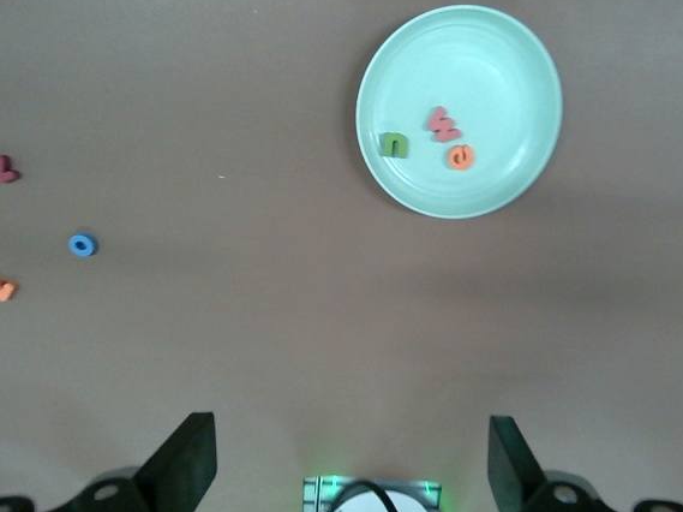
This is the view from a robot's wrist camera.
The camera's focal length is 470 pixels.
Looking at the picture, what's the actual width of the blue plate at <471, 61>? 19.6 centimetres
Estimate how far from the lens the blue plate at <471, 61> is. 44.6 centimetres
